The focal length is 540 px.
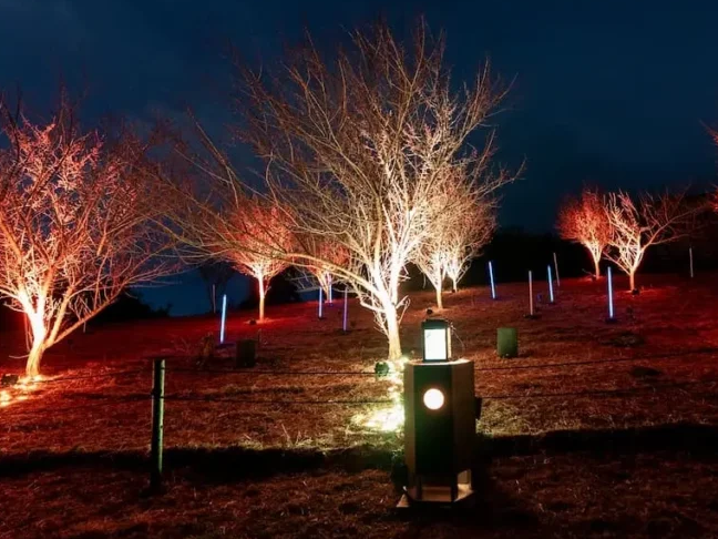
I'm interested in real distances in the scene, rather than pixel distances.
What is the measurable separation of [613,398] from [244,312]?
939 inches

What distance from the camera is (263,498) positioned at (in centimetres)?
484

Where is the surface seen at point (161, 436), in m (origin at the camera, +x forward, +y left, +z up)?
(5.18, 1.74, -1.51)

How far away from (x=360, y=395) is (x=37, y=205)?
7.69 m

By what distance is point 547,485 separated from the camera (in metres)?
4.42

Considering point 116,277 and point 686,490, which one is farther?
point 116,277

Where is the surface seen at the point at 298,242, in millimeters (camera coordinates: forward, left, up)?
(11388, 1170, 541)

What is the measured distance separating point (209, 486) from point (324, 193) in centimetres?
586

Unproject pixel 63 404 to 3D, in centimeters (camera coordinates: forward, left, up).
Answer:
(931, 457, -214)

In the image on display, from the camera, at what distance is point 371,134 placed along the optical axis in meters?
9.63

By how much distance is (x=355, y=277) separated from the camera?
1035 cm

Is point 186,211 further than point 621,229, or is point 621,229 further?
point 621,229

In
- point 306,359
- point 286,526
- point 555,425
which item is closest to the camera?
point 286,526

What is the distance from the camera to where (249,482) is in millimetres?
5312

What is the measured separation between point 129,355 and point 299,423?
9553 mm

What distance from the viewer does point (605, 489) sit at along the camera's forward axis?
13.8 ft

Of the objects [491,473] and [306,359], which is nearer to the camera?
[491,473]

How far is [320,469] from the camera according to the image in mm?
5475

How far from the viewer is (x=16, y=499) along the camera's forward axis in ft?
17.7

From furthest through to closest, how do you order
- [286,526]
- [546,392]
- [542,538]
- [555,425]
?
[546,392] → [555,425] → [286,526] → [542,538]

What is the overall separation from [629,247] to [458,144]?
1451 cm

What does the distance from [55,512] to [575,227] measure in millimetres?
26736

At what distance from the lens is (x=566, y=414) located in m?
6.16
